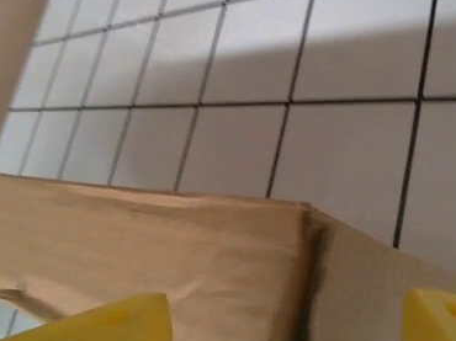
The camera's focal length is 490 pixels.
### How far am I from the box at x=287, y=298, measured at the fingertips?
roughly 2.4 cm

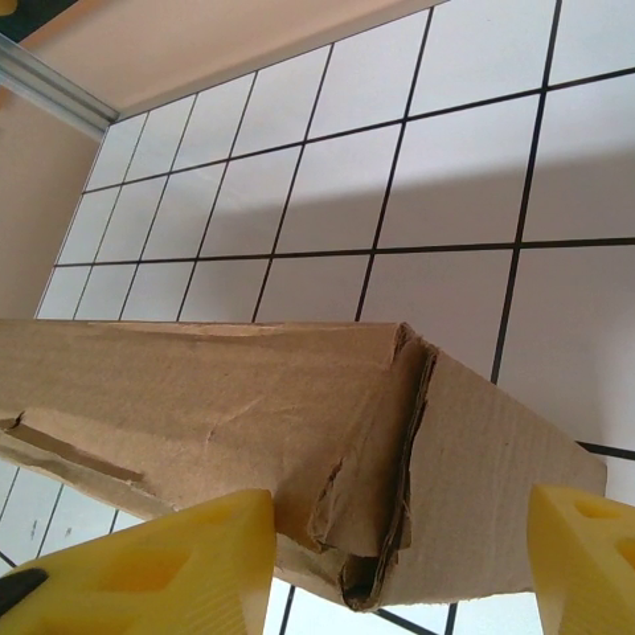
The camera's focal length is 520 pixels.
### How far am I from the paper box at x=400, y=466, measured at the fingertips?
roughly 1.3 cm

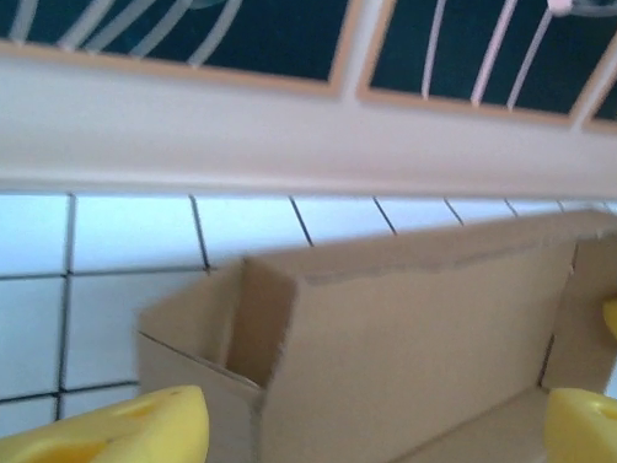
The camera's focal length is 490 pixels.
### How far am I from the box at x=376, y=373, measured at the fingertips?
roughly 18.3 cm

